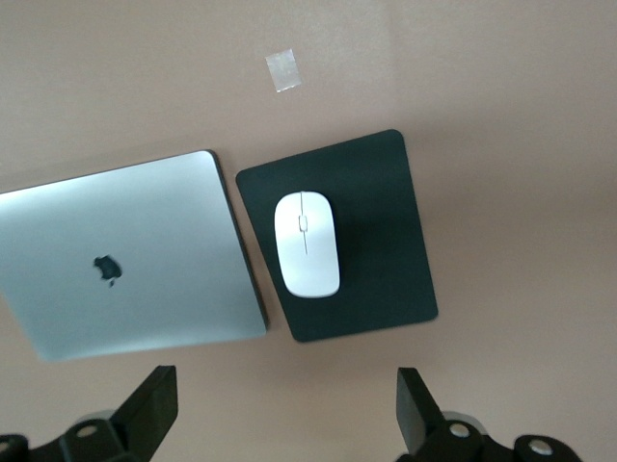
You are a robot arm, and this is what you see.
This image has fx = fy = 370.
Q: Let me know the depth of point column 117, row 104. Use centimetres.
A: 34.7
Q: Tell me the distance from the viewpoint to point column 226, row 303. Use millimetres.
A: 409
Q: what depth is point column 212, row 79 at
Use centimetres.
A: 33.1
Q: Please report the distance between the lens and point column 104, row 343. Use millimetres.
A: 451
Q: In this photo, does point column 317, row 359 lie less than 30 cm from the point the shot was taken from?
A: no
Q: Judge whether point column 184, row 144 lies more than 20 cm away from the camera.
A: yes
